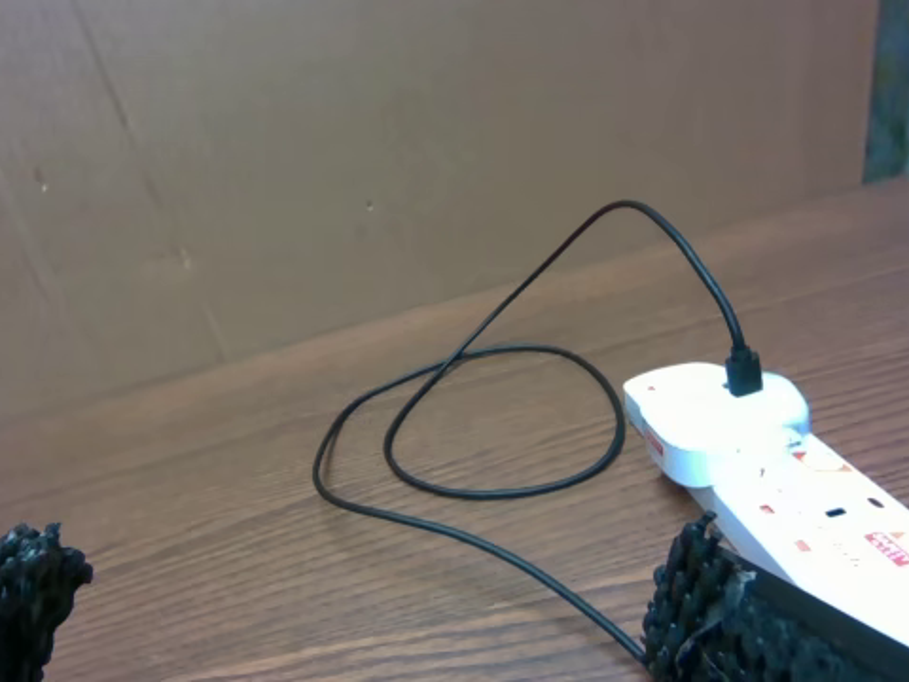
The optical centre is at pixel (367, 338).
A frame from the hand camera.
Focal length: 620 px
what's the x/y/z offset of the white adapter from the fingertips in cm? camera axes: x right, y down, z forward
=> (18.7, 4.2, 16.1)
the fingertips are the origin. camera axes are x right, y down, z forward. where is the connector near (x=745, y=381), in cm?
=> (18.2, -1.4, 20.0)
